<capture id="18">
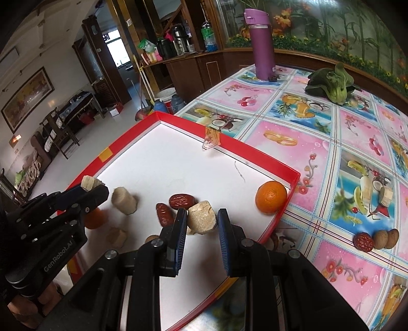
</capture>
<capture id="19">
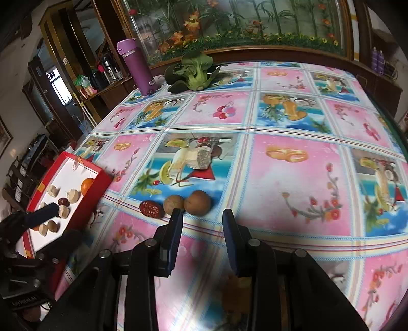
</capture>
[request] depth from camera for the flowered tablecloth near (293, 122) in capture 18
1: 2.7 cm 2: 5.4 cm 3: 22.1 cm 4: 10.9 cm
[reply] 3
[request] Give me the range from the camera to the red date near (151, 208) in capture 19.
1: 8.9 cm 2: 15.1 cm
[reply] 2
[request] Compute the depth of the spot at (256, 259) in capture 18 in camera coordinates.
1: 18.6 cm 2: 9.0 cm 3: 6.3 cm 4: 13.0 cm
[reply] 3
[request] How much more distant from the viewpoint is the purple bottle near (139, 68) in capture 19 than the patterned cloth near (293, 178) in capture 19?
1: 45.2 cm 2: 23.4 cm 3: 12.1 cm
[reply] 2
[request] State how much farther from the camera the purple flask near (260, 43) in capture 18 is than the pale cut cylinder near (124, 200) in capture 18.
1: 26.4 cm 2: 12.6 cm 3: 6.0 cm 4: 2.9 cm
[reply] 2
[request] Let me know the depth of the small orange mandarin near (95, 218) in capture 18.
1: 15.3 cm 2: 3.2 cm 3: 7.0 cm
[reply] 1
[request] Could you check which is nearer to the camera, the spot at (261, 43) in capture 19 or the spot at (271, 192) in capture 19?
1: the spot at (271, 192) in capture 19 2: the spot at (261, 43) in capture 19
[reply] 1
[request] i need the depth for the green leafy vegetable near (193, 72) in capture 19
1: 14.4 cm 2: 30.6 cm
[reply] 2
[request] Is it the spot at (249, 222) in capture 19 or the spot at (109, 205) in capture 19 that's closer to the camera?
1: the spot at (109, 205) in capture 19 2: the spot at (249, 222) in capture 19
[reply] 2
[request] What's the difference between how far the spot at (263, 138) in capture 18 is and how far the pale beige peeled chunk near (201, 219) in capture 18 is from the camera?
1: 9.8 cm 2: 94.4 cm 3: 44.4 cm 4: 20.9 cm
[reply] 1
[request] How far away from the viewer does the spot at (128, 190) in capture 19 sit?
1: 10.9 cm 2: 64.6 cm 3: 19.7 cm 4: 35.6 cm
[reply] 3
